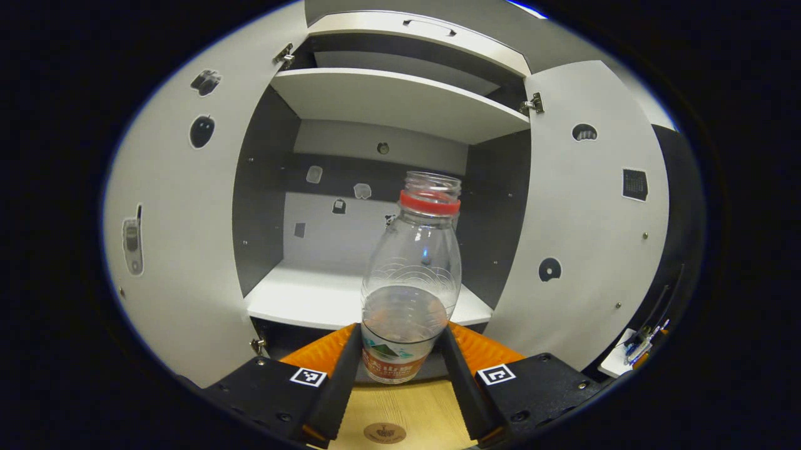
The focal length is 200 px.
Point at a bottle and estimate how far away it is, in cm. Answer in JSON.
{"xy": [410, 281], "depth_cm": 9.1}
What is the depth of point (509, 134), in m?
0.36
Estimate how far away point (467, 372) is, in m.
0.07
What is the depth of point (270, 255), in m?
0.39
